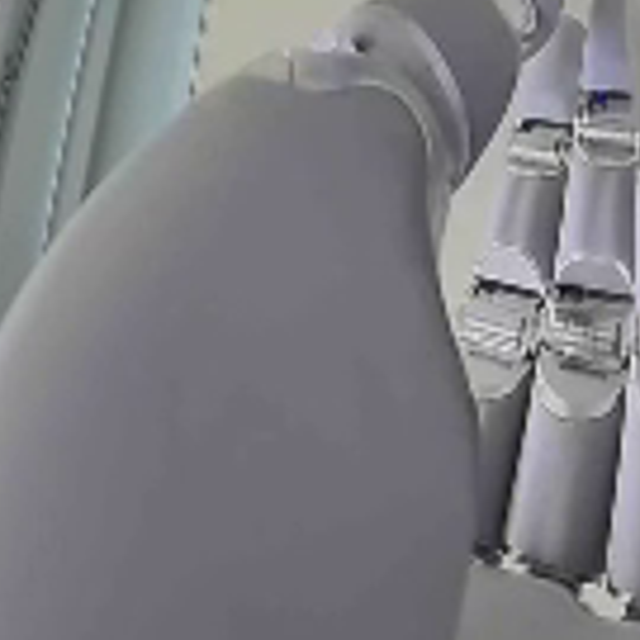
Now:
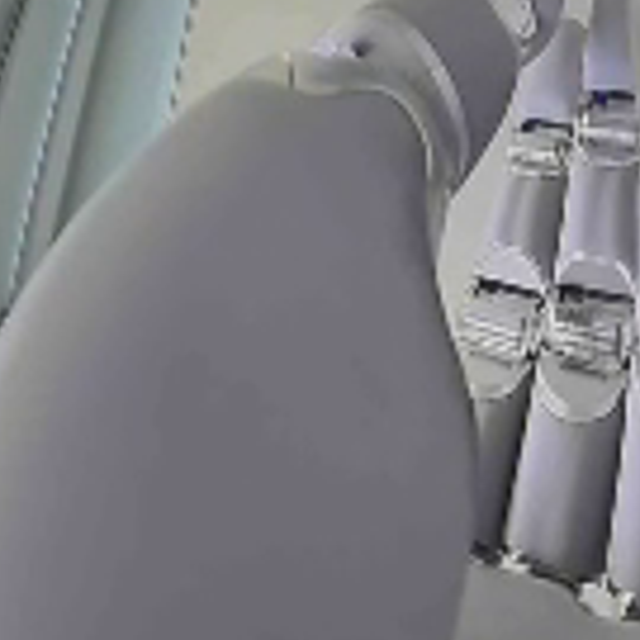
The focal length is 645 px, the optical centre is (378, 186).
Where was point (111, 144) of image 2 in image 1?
[132, 134]
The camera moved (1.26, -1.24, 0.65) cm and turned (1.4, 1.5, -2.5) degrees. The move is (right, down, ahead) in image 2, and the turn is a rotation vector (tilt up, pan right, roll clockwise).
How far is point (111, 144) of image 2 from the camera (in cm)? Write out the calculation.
Match in image 1: (132, 134)
Lens distortion: too large to triangulate
Depth by eye ≈ 172.1 cm
